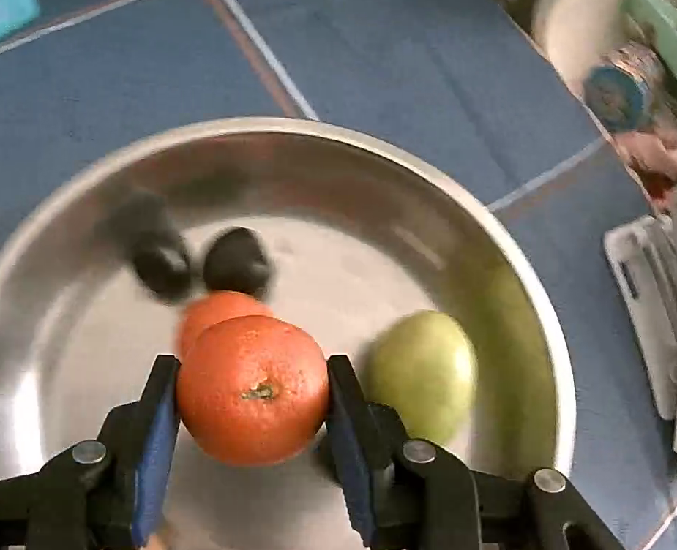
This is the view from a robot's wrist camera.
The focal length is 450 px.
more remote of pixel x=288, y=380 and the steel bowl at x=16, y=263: The steel bowl at x=16, y=263
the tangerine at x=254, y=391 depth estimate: 10 cm
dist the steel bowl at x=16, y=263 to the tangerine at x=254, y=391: 11 cm
